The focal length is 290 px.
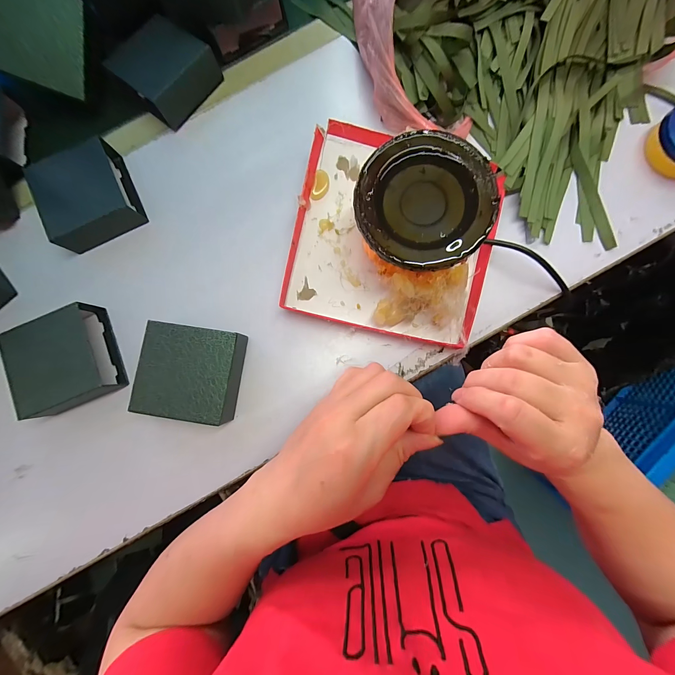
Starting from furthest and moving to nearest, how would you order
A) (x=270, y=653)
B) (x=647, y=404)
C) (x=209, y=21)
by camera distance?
(x=647, y=404) → (x=209, y=21) → (x=270, y=653)

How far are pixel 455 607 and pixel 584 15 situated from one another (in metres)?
0.56

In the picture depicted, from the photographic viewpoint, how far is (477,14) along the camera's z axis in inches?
12.40

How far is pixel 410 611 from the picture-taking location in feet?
0.62

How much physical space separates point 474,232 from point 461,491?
12.45 inches

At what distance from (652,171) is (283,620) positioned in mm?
542

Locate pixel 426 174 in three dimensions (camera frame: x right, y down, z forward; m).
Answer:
(0.076, -0.141, 0.251)

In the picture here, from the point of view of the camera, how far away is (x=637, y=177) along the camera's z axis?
0.32 meters

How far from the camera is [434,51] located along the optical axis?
0.30 m

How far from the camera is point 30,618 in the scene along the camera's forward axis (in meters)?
0.59

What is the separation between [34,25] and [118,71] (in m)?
0.08

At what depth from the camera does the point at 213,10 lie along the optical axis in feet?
1.05

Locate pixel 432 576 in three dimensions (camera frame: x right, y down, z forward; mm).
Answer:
(67, 169, 206)

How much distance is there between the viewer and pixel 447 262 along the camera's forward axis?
238 millimetres

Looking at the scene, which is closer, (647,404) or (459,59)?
(459,59)

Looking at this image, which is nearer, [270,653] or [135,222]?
[270,653]

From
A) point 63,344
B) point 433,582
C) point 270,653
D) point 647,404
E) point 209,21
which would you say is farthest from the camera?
point 647,404

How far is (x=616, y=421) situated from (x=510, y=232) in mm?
608

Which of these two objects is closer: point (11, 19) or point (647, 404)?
point (11, 19)

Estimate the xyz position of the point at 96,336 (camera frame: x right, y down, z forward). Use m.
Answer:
(-0.257, -0.001, 0.311)

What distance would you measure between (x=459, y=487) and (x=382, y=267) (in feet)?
0.99

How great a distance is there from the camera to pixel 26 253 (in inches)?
13.24

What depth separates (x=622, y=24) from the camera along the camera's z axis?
0.32 meters
